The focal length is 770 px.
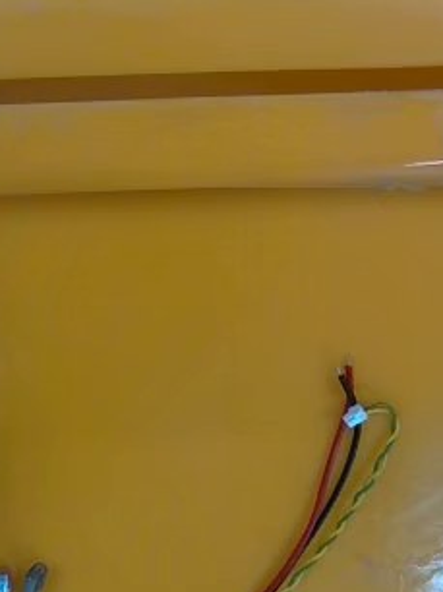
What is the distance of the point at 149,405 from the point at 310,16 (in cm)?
12.3

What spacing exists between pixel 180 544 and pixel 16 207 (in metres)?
0.113

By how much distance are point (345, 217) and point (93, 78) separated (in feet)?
0.310

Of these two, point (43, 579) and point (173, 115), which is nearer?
point (173, 115)

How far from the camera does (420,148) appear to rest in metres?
0.133

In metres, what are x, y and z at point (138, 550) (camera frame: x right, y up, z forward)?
(-0.026, -0.079, 0.232)

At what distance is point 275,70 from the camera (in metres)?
0.128

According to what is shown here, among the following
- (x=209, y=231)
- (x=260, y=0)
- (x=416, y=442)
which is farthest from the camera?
(x=416, y=442)

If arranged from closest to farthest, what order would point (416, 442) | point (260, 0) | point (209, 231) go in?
1. point (260, 0)
2. point (209, 231)
3. point (416, 442)

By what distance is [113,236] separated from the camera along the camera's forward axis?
0.201 m

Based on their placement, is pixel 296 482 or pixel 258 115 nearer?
pixel 258 115

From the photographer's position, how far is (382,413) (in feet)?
0.727

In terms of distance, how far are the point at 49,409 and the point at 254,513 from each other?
0.229 feet

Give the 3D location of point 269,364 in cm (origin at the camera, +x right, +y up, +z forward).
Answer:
(1.3, -1.9, 21.5)

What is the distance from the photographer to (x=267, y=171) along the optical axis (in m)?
0.132

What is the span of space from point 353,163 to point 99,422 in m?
0.118

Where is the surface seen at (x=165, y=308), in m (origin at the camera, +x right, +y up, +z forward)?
(-0.015, -0.004, 0.208)

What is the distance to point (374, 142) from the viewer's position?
132mm

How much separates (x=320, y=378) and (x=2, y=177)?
0.117m

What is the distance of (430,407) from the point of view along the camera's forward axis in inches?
8.73

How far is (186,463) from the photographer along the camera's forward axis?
22.3 cm

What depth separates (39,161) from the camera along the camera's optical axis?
0.129 meters

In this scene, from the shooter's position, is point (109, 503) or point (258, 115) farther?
point (109, 503)
